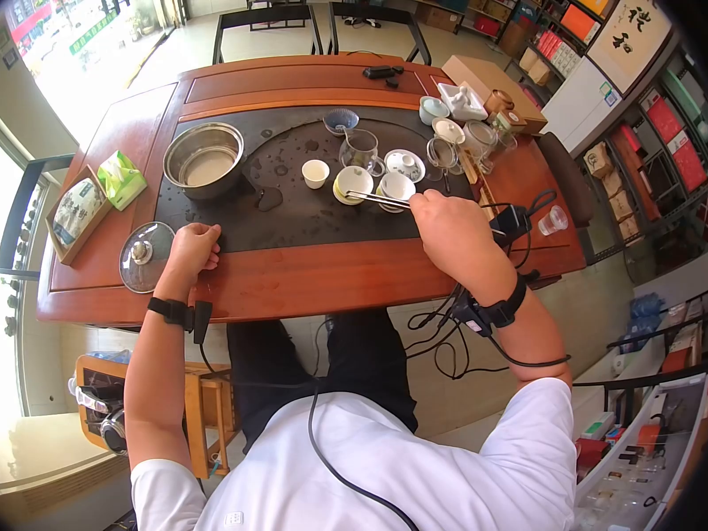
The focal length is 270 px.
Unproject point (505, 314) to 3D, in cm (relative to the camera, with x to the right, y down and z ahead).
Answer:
(18.4, 5.8, 29.1)

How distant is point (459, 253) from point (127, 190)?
0.642 meters

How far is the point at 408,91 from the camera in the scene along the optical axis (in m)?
0.718

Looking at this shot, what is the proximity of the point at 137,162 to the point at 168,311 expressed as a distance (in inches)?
18.40

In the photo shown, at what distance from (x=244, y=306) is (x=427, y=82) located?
89.9 cm

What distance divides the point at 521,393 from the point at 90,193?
0.951m

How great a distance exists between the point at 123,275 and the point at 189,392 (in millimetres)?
299

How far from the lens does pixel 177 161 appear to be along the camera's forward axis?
0.435m

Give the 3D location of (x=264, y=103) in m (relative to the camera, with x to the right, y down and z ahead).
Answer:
(-0.231, -0.434, 0.602)

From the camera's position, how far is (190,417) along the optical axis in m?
0.465

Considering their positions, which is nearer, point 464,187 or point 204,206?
point 204,206

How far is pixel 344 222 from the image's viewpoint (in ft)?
1.772

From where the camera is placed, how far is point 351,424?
36.1cm

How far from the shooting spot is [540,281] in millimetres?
658

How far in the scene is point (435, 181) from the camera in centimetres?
63.9

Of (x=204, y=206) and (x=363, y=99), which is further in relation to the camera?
(x=363, y=99)

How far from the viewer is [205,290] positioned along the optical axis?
44.5 centimetres

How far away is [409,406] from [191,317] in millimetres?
498

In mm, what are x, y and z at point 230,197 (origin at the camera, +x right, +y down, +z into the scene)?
(-259, -144, 521)

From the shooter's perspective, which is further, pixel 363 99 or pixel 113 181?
pixel 363 99

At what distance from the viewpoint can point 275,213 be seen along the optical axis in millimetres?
527
